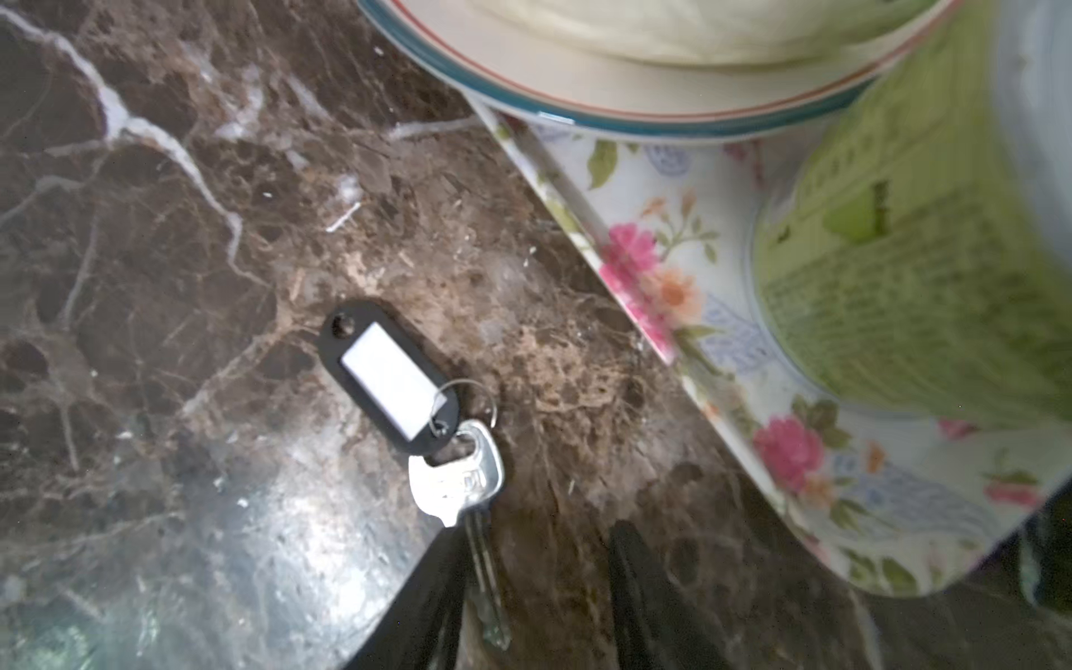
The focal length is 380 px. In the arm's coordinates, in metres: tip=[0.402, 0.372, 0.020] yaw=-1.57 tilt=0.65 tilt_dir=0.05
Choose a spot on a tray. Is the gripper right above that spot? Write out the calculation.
Tray: at (696, 325)
Where the gripper would land: (532, 538)
Gap right in the picture ~ 0.044 m
Gap up in the picture ~ 0.052 m
Picture right, in the arm's axes = (cos(yaw), sin(yaw)) = (cos(-1.57), sin(-1.57)) = (0.001, -1.000)
Picture up, in the arm's axes = (-sin(yaw), cos(yaw)) = (1.000, 0.001)
Move = gap right * picture right + gap up * picture up = 0.044 * (0.001, -1.000) + 0.052 * (1.000, 0.001) = (0.052, -0.044) m
Target = tip + move = (0.402, 0.372) + (0.052, -0.044) = (0.454, 0.328) m
Length of the move = sqrt(0.052**2 + (-0.044)**2) = 0.068 m
Lined up (within 0.02 m)? 0.068 >= 0.02, so no
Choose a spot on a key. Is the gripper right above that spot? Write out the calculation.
Key: at (459, 481)
Where the gripper would land: (532, 538)
Gap right in the picture ~ -0.020 m
Gap up in the picture ~ 0.014 m
Picture right, in the arm's axes = (cos(yaw), sin(yaw)) = (cos(-1.57), sin(-1.57)) = (0.001, -1.000)
Picture up, in the arm's axes = (-sin(yaw), cos(yaw)) = (1.000, 0.001)
Move = gap right * picture right + gap up * picture up = -0.020 * (0.001, -1.000) + 0.014 * (1.000, 0.001) = (0.014, 0.020) m
Target = tip + move = (0.402, 0.372) + (0.014, 0.020) = (0.416, 0.392) m
Length of the move = sqrt(0.014**2 + 0.020**2) = 0.024 m
Lined up (within 0.02 m)? 0.024 >= 0.02, so no
